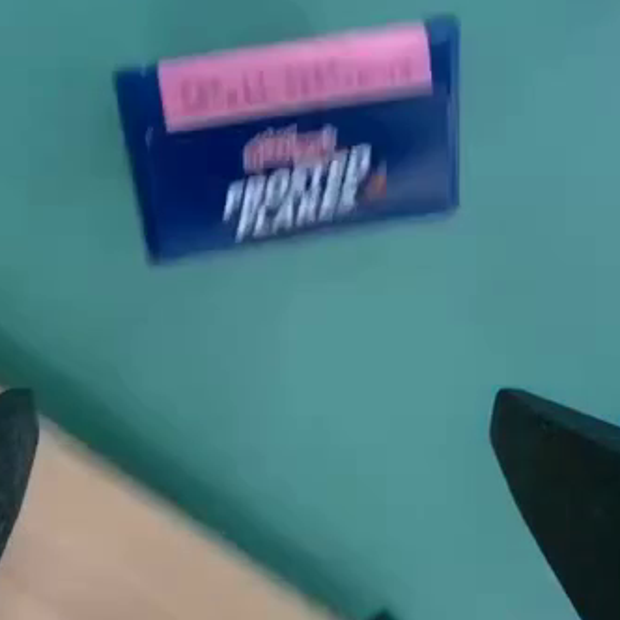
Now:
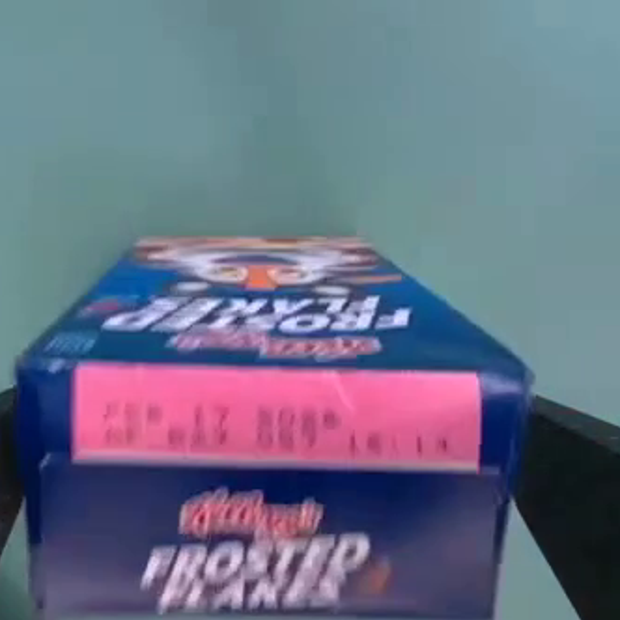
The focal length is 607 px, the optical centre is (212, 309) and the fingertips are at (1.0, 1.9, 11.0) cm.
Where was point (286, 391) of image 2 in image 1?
[300, 54]
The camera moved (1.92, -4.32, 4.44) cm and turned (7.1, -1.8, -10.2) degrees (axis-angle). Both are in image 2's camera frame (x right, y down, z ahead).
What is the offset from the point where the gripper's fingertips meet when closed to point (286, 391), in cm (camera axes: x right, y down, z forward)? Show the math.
Same point in image 1: (300, 54)
Lens distortion: small
Without the rotation = (300, 54) rotated by (-7.1, 1.8, 10.2) degrees = (351, 157)
Parallax in y = 157 − 391 = -234 px
Pixels from centre = 157 − 309 = -152 px
Depth = (focal length × move down − pixels from centre × move ahead) ÷ parallax = (607 × (-4.32) − (-152) × 4.44) ÷ (-234) = (-2622.24 − (-674.88)) ÷ (-234) = -1947.36 ÷ (-234) = 8.3 cm
Right of the camera = (x − centre x) × depth ÷ focal length = (286 − 212) × 8.3 ÷ 607 = 1.0 cm
Down from the camera = (y − centre y) × depth ÷ focal length = (391 − 309) × 8.3 ÷ 607 = 1.1 cm
From the fingertips = (right, down, depth) − fingertips = (1.0, 1.1, 8.3) − (1.0, 1.9, 11.0) = (0.0, -0.8, -2.7) cm
If I closed now, would that point be between the fingertips? maybe
